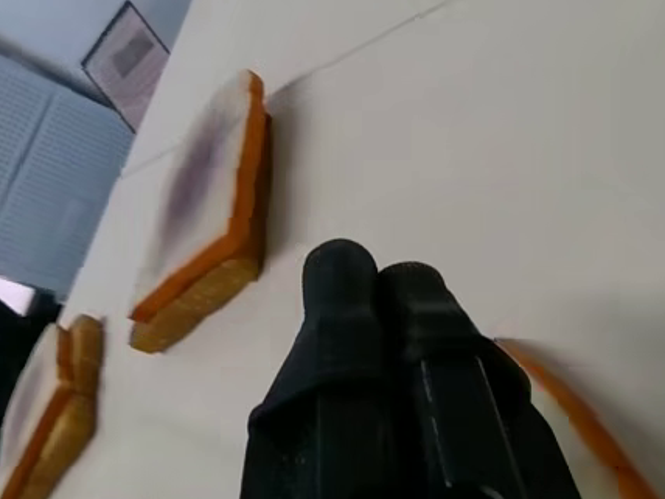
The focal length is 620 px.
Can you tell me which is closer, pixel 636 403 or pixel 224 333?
pixel 636 403

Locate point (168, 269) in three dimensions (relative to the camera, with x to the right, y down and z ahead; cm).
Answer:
(-8.5, 1.1, 31.8)

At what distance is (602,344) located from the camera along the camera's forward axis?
140 mm

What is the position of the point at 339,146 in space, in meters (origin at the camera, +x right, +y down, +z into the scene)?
(0.003, -0.048, 0.285)

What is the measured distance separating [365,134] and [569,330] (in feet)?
0.481

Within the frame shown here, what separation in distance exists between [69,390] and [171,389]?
5.77 inches

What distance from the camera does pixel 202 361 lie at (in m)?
0.316

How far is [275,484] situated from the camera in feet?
0.204

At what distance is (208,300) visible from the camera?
0.319 m

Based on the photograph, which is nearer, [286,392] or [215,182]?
[286,392]

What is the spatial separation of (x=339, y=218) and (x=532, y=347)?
121 millimetres

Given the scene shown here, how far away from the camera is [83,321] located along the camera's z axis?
516 mm

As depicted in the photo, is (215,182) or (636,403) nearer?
(636,403)

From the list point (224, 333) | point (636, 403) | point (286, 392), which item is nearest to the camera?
point (286, 392)

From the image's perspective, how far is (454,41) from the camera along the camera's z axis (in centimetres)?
24.3

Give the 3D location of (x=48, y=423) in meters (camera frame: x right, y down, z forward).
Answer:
(-0.204, 0.126, 0.435)

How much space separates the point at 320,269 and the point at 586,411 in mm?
76

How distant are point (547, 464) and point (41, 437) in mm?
454

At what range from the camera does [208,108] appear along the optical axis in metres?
0.377

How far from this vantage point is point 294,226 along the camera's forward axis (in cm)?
29.0

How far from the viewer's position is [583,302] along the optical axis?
0.487 ft

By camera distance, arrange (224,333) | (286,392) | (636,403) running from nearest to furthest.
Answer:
1. (286,392)
2. (636,403)
3. (224,333)
